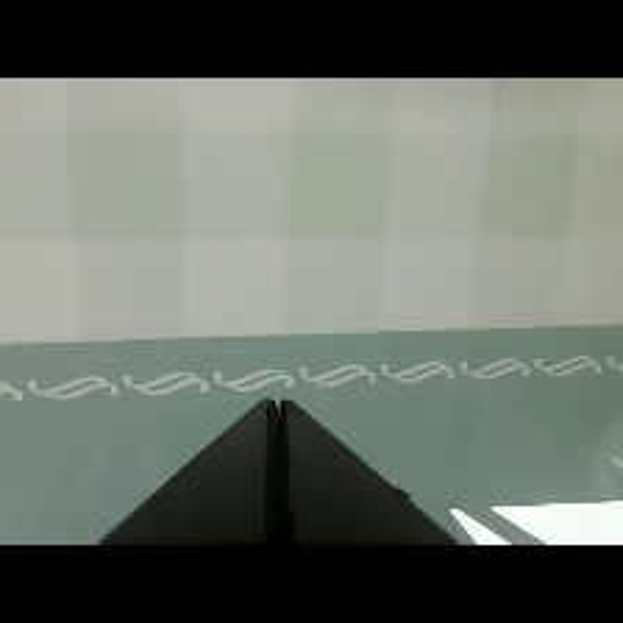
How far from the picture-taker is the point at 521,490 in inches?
11.97

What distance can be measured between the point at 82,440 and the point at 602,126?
9.49 inches

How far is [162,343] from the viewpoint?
0.256 m

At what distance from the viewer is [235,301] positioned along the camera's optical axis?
0.257 m

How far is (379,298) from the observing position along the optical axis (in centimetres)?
26.8

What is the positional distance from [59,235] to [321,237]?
0.315 ft

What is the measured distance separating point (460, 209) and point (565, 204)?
1.82 inches

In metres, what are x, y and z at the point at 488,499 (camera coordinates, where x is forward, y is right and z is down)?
(0.302, 0.089, 0.080)

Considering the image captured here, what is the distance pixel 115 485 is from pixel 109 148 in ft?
0.428

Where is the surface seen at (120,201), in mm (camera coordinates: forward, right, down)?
(240, -61, -43)

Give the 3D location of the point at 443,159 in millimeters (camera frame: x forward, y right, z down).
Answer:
(259, 59, -63)

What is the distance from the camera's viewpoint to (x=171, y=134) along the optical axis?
0.780ft

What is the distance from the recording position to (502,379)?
28.8 cm

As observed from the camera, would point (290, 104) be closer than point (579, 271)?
Yes

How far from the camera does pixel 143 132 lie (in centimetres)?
23.6

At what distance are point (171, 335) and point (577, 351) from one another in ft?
0.573

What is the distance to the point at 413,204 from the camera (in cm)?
26.1

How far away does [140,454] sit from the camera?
0.265 meters

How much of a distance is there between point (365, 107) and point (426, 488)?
16.3 centimetres
